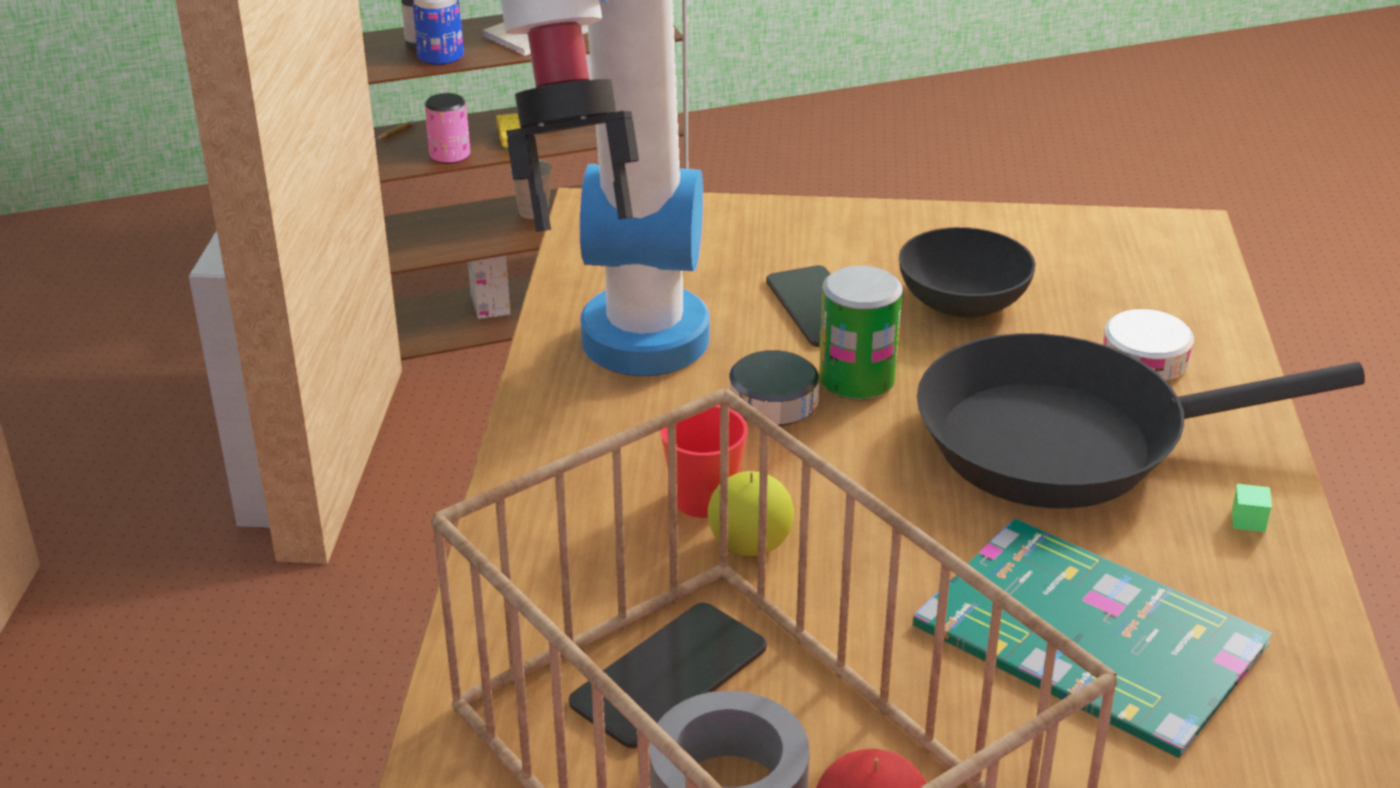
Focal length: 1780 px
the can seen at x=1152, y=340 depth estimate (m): 1.7
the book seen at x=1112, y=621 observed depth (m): 1.4
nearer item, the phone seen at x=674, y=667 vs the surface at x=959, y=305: phone seen at x=674, y=667
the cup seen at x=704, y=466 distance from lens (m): 1.5
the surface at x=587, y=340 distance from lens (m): 1.7
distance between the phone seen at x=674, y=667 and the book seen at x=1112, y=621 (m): 0.4
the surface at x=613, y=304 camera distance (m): 1.7
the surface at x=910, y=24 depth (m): 4.4
